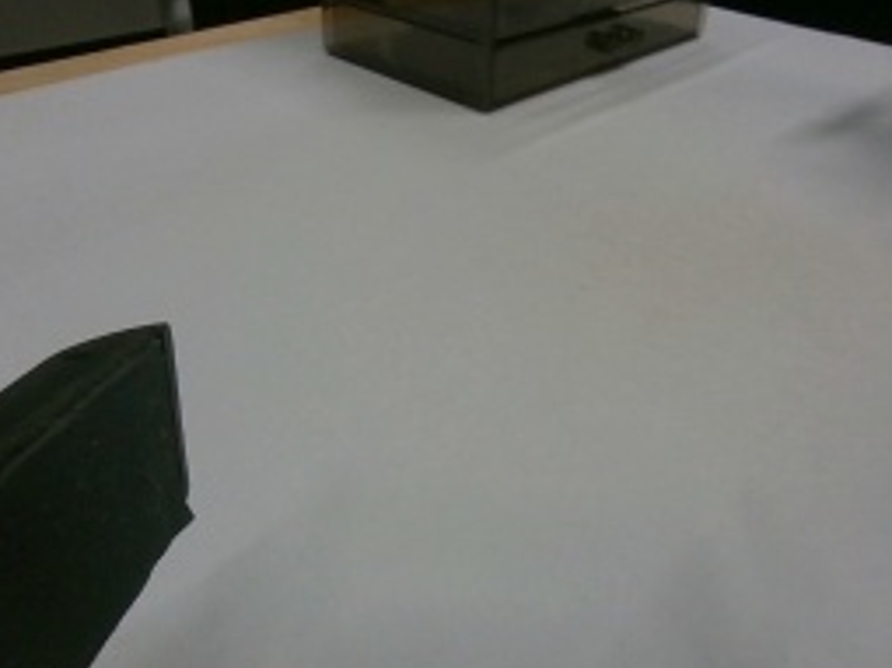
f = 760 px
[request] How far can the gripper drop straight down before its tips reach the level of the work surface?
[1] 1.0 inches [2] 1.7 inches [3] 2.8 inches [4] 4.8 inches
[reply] [3] 2.8 inches
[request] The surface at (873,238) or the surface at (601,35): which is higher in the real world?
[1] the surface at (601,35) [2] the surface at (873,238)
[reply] [1] the surface at (601,35)
